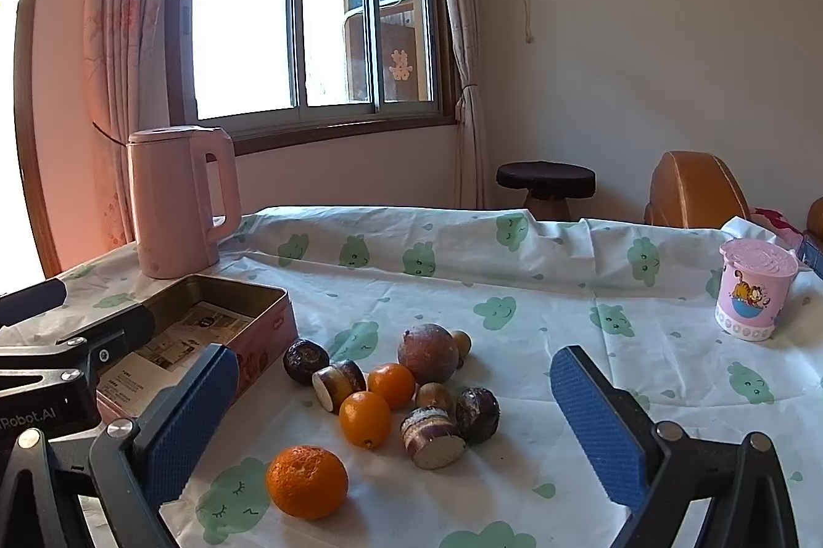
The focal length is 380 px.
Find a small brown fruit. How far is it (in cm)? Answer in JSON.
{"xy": [427, 349], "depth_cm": 26.8}
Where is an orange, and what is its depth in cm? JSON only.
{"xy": [304, 480], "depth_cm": 16.6}
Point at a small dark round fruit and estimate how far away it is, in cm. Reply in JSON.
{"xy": [304, 357], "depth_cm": 29.2}
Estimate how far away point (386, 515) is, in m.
0.174
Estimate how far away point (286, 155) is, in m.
1.490
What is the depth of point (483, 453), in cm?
21.4
